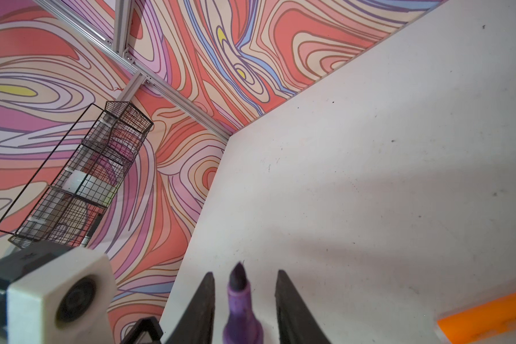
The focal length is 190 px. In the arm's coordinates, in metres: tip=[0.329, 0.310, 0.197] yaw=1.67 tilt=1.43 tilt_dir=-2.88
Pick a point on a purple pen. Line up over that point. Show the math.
Purple pen: pixel (242, 297)
Where the gripper would land: (397, 342)
Offset right in the image ≈ 0.023 m, ignoring height (the point only appears left of the landing spot because of the viewpoint)
Offset up in the image ≈ -0.016 m, ignoring height (the point only appears above the landing spot because of the viewpoint)
Image right, in the arm's axes = (cos(yaw), sin(yaw)) = (cos(1.67), sin(1.67)) = (-0.099, 0.995)
Image up, in the arm's axes = (-sin(yaw), cos(yaw)) = (-0.995, -0.099)
Move = offset right * image right + offset up * image up = 0.023 * (-0.099, 0.995) + (-0.016) * (-0.995, -0.099) = (0.014, 0.024) m
Goal = tip + move = (0.329, 0.310) + (0.014, 0.024) = (0.343, 0.334) m
Distance to move = sqrt(0.014^2 + 0.024^2) = 0.028 m
Lined up already (within 0.02 m)? 0.028 >= 0.02, so no
